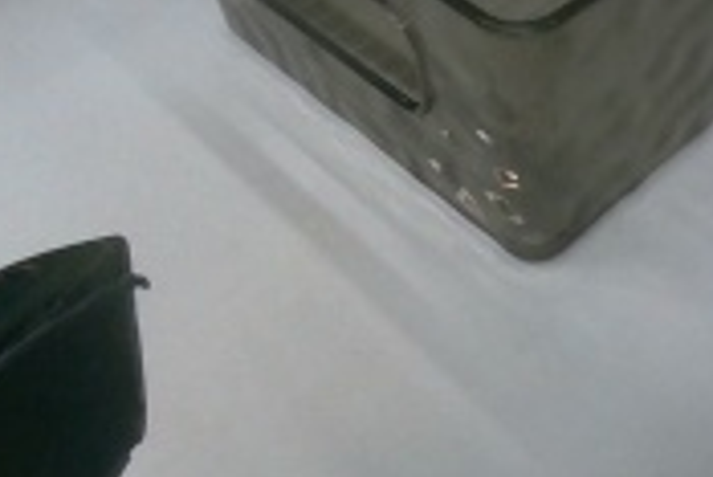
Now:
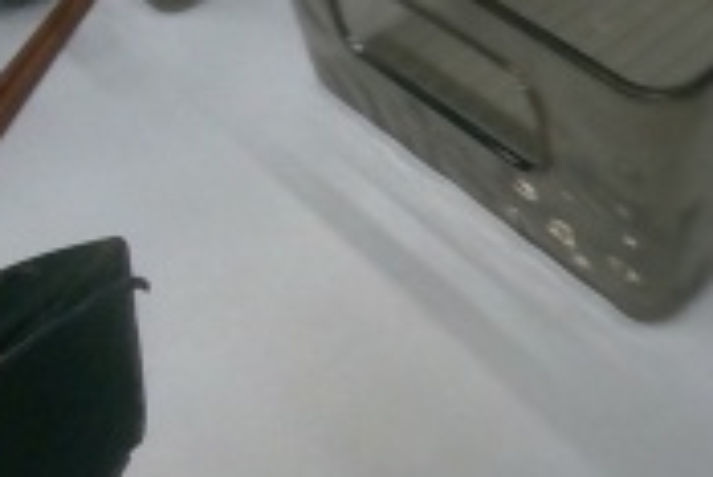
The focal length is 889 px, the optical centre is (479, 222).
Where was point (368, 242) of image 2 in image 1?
[268, 184]
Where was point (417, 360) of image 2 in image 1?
[308, 296]
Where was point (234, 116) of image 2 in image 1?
[144, 60]
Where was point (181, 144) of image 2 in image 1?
[89, 88]
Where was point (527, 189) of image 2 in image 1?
[414, 129]
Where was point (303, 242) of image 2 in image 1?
[204, 183]
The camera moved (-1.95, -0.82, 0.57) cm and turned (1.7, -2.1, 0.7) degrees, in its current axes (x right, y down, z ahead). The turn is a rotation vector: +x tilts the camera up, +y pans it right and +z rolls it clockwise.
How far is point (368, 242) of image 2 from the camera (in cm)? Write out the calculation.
In image 1: (268, 184)
Lens distortion: small
With the camera's turn undone = (268, 184) rotated by (-1.7, 2.1, -0.7) degrees = (302, 213)
Parallax in x = 302 - 368 = -66 px
Pixels from centre = 302 - 479 = -177 px
Depth = (focal length · move right - pixels from centre · move ahead) / parallax = (889 · (-1.95) - (-177) · 0.57) / (-66) = (-1733.55 - (-100.89)) / (-66) = -1632.66 / (-66) = 24.7 cm
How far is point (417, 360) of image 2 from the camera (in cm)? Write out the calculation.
In image 1: (308, 296)
Lens distortion: small
With the camera's turn undone = (308, 296) rotated by (-1.7, 2.1, -0.7) degrees = (342, 324)
Parallax in x = 342 - 417 = -75 px
Pixels from centre = 342 - 479 = -137 px
Depth = (focal length · move right - pixels from centre · move ahead) / parallax = (889 · (-1.95) - (-137) · 0.57) / (-75) = (-1733.55 - (-78.09)) / (-75) = -1655.46 / (-75) = 22.1 cm
